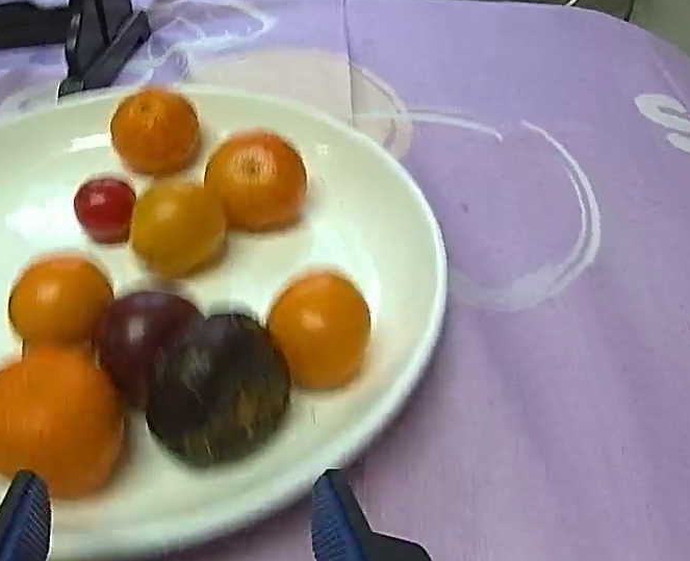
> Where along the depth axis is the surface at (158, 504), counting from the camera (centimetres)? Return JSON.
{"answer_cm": 17.4}
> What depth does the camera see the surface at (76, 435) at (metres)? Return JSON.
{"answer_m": 0.158}
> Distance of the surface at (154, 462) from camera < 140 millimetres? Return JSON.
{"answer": false}
